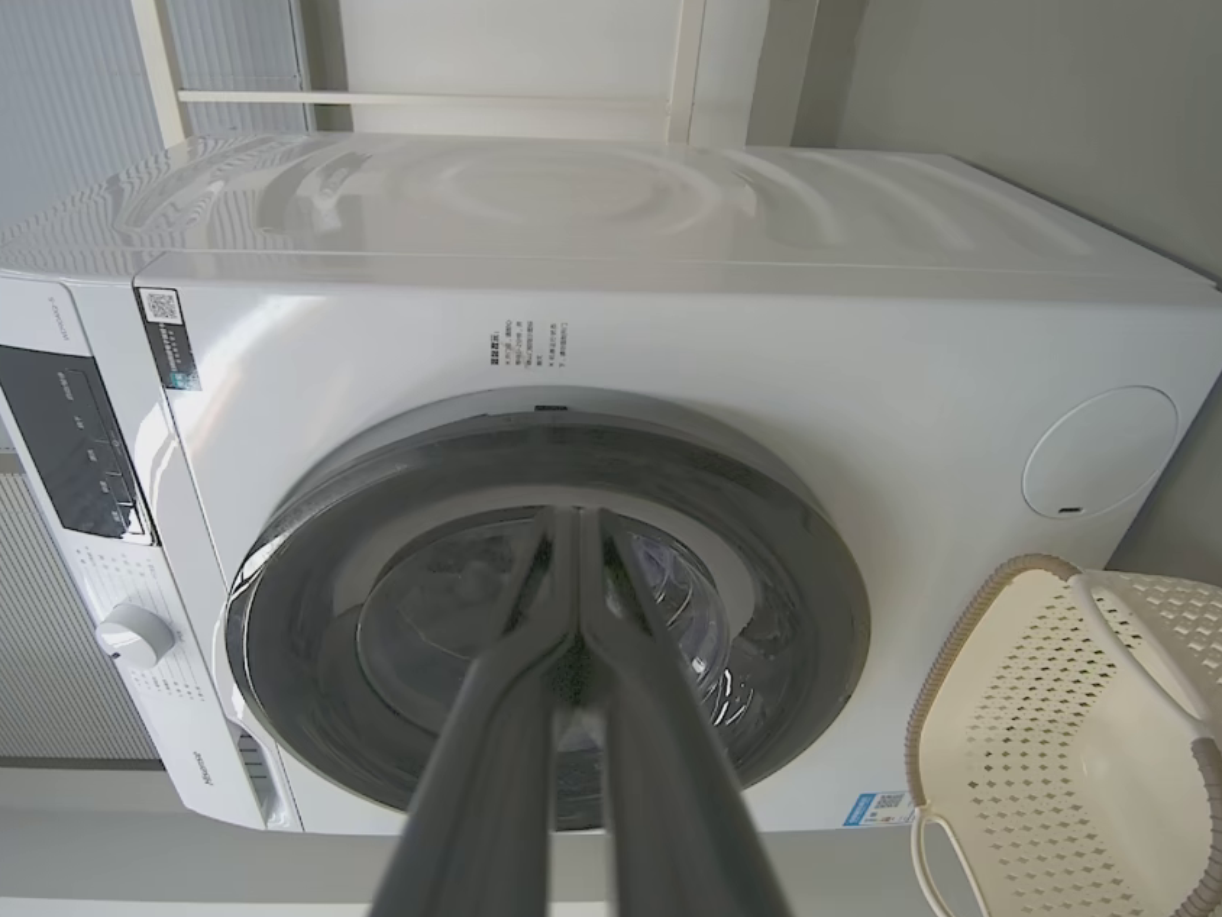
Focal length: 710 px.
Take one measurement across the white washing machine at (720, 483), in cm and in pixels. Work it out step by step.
Physical size: about 75.3 cm
Opposite edges: (32, 483), (1153, 483)
Size in pixels = 1153 - 32 = 1121 px
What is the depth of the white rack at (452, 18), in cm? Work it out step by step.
Physical size: about 77.3 cm
Opposite edges: (135, 18), (702, 18)
Size in pixels = 702 - 135 = 567 px
Depth = focal length * physical size / size in pixels = 710 * 77.3 / 567 = 96.8 cm
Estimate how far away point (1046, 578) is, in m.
0.46
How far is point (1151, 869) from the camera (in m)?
0.49
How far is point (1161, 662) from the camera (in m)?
0.37
